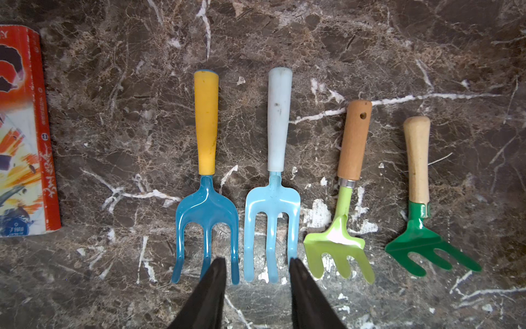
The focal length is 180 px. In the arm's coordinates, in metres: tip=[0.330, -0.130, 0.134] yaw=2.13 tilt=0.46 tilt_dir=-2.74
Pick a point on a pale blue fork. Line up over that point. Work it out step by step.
Pale blue fork: at (272, 199)
Where the gripper would land: (249, 210)
Gap right in the image ≈ 0.025 m
Gap up in the image ≈ 0.012 m
Image right, in the arm's axes = (cos(yaw), sin(yaw)) = (cos(2.13), sin(2.13)) = (-0.531, 0.848)
Image up, in the arm's axes = (-sin(yaw), cos(yaw)) = (-0.848, -0.531)
Move = gap right · image right + gap up · image up = 0.025 · (-0.531, 0.848) + 0.012 · (-0.848, -0.531) = (-0.023, 0.015) m
Target = tip + move = (0.330, -0.130) + (-0.023, 0.015) = (0.307, -0.115) m
Distance to move = √((-0.023)² + 0.015²) = 0.027 m
Already lined up (within 0.02 m)? 0.027 ≥ 0.02, so no
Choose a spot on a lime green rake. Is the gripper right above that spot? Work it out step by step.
Lime green rake: at (342, 242)
Where the gripper would land: (249, 210)
Gap right in the image ≈ 0.109 m
Gap up in the image ≈ -0.039 m
Image right, in the arm's axes = (cos(yaw), sin(yaw)) = (cos(2.13), sin(2.13)) = (-0.531, 0.848)
Image up, in the arm's axes = (-sin(yaw), cos(yaw)) = (-0.848, -0.531)
Move = gap right · image right + gap up · image up = 0.109 · (-0.531, 0.848) + (-0.039) · (-0.848, -0.531) = (-0.025, 0.113) m
Target = tip + move = (0.330, -0.130) + (-0.025, 0.113) = (0.305, -0.017) m
Distance to move = √((-0.025)² + 0.113²) = 0.116 m
Lined up (within 0.02 m)? 0.116 ≥ 0.02, so no
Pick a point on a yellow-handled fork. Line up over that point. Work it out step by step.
Yellow-handled fork: at (206, 199)
Where the gripper would land: (249, 210)
Gap right in the image ≈ -0.049 m
Gap up in the image ≈ 0.013 m
Image right, in the arm's axes = (cos(yaw), sin(yaw)) = (cos(2.13), sin(2.13)) = (-0.531, 0.848)
Image up, in the arm's axes = (-sin(yaw), cos(yaw)) = (-0.848, -0.531)
Move = gap right · image right + gap up · image up = -0.049 · (-0.531, 0.848) + 0.013 · (-0.848, -0.531) = (0.015, -0.048) m
Target = tip + move = (0.330, -0.130) + (0.015, -0.048) = (0.345, -0.178) m
Distance to move = √(0.015² + (-0.048)²) = 0.050 m
Already lined up (within 0.02 m)? 0.050 ≥ 0.02, so no
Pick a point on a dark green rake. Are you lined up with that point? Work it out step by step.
Dark green rake: at (418, 239)
Where the gripper would land: (249, 210)
Gap right in the image ≈ 0.198 m
Gap up in the image ≈ -0.036 m
Image right, in the arm's axes = (cos(yaw), sin(yaw)) = (cos(2.13), sin(2.13)) = (-0.531, 0.848)
Image up, in the arm's axes = (-sin(yaw), cos(yaw)) = (-0.848, -0.531)
Move = gap right · image right + gap up · image up = 0.198 · (-0.531, 0.848) + (-0.036) · (-0.848, -0.531) = (-0.075, 0.187) m
Target = tip + move = (0.330, -0.130) + (-0.075, 0.187) = (0.255, 0.057) m
Distance to move = √((-0.075)² + 0.187²) = 0.201 m
Lined up (within 0.02 m)? 0.201 ≥ 0.02, so no
